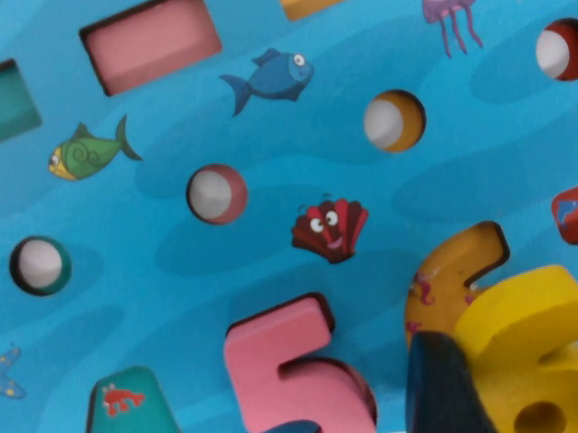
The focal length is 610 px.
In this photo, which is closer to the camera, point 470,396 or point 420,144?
point 470,396

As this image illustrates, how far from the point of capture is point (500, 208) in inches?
5.00

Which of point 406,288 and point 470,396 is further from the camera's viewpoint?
point 406,288

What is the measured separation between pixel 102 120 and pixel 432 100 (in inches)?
2.66

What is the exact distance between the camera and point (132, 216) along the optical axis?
127 millimetres

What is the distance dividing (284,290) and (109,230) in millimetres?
38

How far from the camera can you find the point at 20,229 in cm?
12.7

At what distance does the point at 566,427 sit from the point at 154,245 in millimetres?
86

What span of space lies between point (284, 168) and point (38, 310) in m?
0.06

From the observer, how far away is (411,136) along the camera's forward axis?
128 millimetres

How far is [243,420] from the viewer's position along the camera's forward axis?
130 mm

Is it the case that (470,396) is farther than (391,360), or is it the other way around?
(391,360)

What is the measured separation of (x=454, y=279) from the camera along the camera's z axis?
12.8 centimetres

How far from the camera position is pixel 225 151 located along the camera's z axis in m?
0.13

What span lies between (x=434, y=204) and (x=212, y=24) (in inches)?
2.32

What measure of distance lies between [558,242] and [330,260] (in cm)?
4.8

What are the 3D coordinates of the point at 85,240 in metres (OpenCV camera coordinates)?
(-0.042, 0.005, 0.127)

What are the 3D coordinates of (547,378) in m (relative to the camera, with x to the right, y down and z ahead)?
(0.045, 0.028, 0.105)

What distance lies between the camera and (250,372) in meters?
0.12

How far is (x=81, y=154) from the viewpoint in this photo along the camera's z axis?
0.13 metres

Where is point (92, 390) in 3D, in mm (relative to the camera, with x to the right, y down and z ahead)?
(-42, 37, 130)
